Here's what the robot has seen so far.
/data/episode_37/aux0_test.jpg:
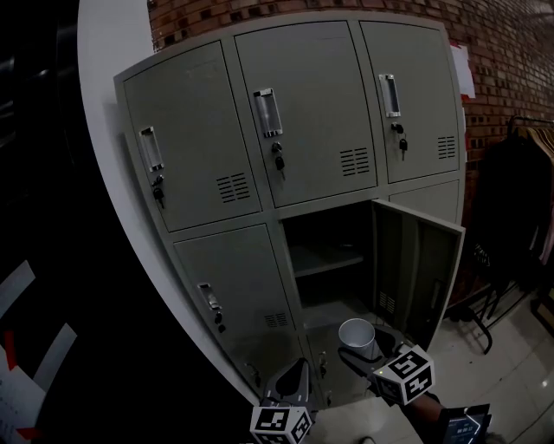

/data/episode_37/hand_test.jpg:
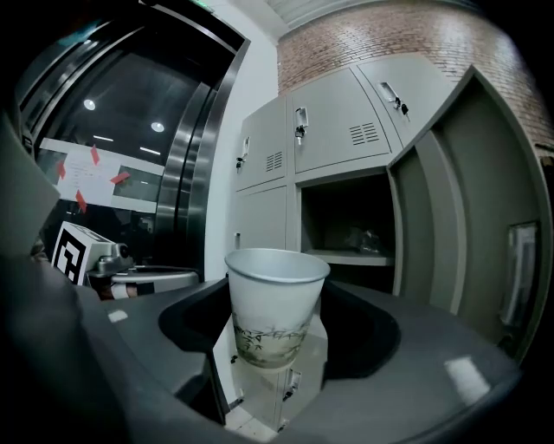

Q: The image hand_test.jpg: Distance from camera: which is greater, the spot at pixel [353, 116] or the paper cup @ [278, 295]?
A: spot at pixel [353, 116]
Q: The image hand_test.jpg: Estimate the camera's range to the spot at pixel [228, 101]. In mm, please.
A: 578
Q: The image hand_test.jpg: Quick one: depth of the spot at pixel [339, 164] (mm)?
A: 305
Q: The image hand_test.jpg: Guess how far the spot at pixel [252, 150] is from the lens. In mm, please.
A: 525
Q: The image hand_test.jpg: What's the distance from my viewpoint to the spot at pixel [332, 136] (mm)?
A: 318
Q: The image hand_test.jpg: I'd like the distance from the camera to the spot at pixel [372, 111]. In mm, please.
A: 248
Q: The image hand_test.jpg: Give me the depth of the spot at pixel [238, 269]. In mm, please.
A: 65
